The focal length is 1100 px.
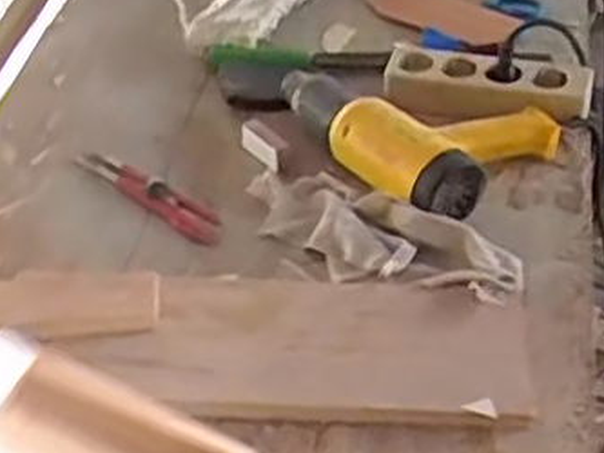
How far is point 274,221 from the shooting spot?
39.30 inches

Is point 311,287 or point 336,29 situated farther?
point 336,29

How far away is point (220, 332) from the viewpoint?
874 millimetres

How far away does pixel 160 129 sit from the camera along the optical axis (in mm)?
1090

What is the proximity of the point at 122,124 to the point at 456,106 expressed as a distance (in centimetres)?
33.6

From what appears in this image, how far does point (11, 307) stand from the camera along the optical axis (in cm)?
88.4

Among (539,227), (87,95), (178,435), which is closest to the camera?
(178,435)

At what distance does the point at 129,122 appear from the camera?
1.122m

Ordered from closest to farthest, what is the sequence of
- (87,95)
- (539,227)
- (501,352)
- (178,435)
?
1. (178,435)
2. (501,352)
3. (539,227)
4. (87,95)

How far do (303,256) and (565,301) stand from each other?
22.8cm

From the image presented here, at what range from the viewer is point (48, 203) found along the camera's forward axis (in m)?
1.007

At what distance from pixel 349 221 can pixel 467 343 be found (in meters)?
0.169

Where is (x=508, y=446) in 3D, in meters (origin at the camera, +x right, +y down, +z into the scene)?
(0.152, 0.162, 0.801)

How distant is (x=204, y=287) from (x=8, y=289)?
0.519ft

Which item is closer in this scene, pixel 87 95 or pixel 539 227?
pixel 539 227

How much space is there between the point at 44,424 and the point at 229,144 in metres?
0.489

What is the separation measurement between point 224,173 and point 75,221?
161 millimetres

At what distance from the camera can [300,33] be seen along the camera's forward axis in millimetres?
1249

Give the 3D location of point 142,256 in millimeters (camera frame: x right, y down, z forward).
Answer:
(-140, 26, 963)

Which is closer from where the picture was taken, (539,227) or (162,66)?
(539,227)

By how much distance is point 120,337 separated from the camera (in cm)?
86.2

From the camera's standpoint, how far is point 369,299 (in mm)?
896

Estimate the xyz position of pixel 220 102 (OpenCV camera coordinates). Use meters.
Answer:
(-0.083, -0.126, 1.119)
